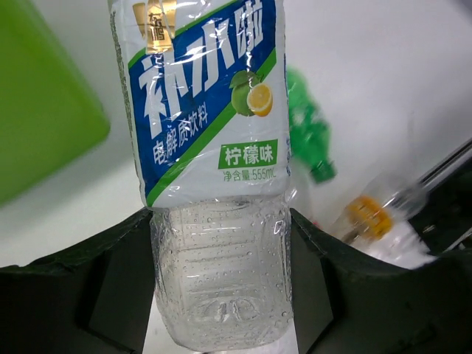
The depth at the green bottle at (310,133) is 37.0 centimeters.
Ignoring sideways offset, the yellow-orange label at (366,212) is ahead of the fingertips along the approach axis by 11.5 centimeters.
Compared with the jaws, the green bottle at (310,133) is off to the right.
The lateral move that lines the hand up with the yellow-orange label at (366,212) is 16.6 centimeters right.
